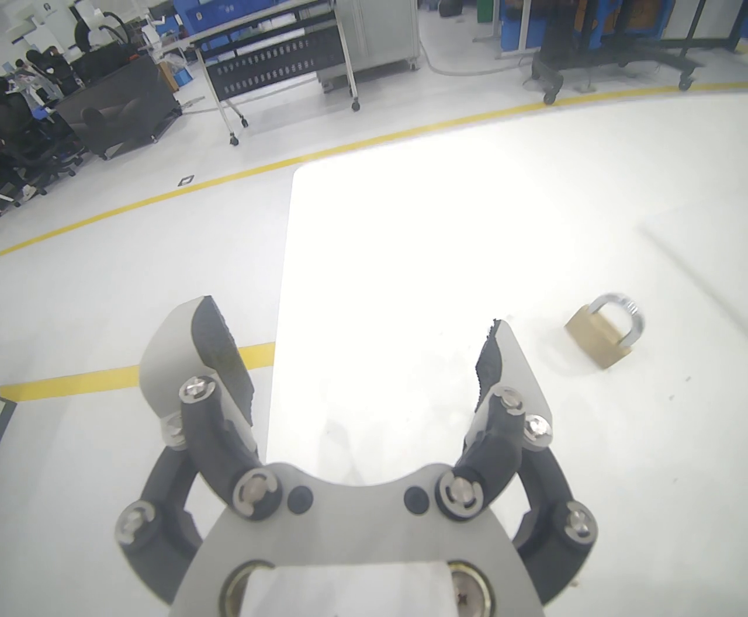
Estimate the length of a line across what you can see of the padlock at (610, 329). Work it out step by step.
Physical span ≈ 4.1 cm
Opposite edges: (589, 304), (630, 352)
Apparent span = √((630 − 589)² + (352 − 304)²) = 63 px
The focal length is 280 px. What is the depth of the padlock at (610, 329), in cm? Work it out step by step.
Depth = focal length × physical span / apparent span = 280 × 4.1 / 63 = 18.2 cm
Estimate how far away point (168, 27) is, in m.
3.214
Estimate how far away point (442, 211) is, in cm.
33.6
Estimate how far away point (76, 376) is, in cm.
117.5
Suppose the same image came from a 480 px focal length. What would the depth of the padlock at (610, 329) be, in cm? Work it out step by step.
Depth = focal length × physical span / apparent span = 480 × 4.1 / 63 = 31.2 cm
